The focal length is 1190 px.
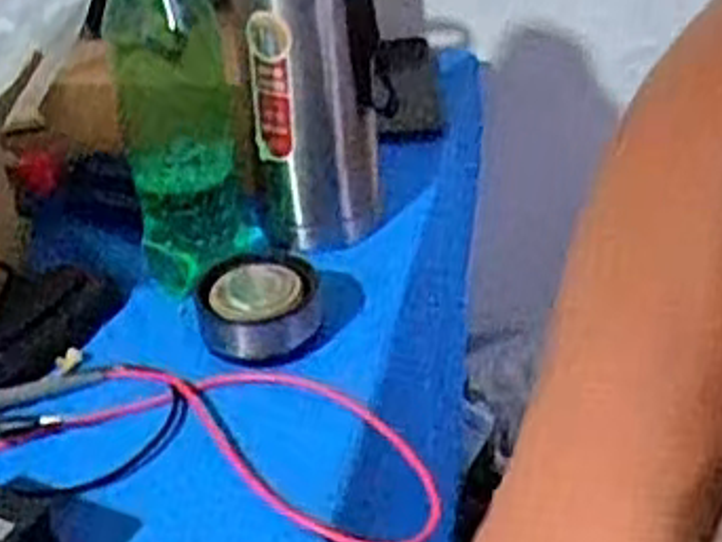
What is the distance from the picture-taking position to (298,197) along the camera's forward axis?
2.343ft

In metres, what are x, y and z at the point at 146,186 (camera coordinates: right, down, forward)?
(-0.121, -0.048, 0.666)

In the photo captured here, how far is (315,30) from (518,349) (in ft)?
1.407

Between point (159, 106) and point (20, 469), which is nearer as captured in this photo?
point (20, 469)

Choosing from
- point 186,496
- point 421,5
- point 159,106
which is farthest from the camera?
point 421,5

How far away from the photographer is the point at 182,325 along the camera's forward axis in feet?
2.207

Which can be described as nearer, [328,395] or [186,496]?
[186,496]

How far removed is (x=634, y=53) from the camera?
0.971 metres

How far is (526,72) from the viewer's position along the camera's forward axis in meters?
0.926

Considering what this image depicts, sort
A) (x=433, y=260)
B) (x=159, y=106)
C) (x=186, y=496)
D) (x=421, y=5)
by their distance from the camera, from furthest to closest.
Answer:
(x=421, y=5), (x=433, y=260), (x=159, y=106), (x=186, y=496)

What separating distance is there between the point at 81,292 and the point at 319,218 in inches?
5.95

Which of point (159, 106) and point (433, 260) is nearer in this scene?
point (159, 106)

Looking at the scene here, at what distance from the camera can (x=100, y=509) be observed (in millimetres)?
548

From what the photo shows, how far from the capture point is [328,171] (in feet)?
2.362

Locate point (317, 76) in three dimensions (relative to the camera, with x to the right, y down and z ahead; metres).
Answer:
(-0.025, -0.112, 0.688)

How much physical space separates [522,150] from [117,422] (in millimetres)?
448

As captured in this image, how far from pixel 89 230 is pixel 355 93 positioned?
0.182 m

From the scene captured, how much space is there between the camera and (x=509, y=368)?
1.017 meters

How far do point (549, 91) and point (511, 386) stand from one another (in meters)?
0.251

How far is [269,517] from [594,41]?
537 mm

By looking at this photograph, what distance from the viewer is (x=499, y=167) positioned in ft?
3.031

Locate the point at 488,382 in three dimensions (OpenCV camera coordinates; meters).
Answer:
(0.106, 0.093, 1.006)

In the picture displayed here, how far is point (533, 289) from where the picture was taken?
99.1 cm
